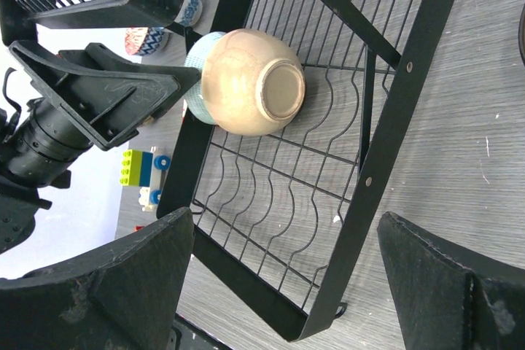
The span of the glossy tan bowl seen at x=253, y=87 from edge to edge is 10.3 cm.
